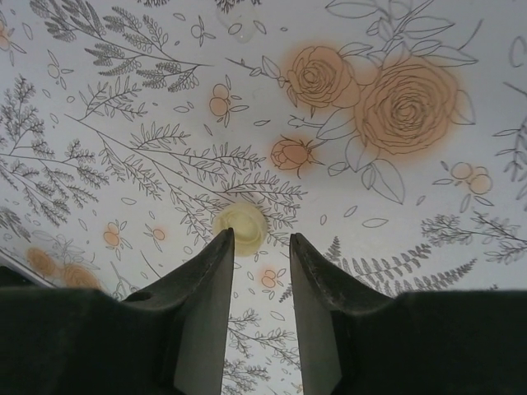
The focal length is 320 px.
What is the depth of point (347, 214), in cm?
17.0
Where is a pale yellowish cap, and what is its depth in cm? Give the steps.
Position in the image: (240, 228)
Endpoints: (223, 209), (260, 245)
Apparent size = √((260 − 223)² + (245 − 209)²) = 52 px
True size ≈ 3.0 cm
Depth = focal length × true size / apparent size = 320 × 3.0 / 52 = 18.5 cm
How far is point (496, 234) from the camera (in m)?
0.151
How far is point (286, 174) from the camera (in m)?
0.172
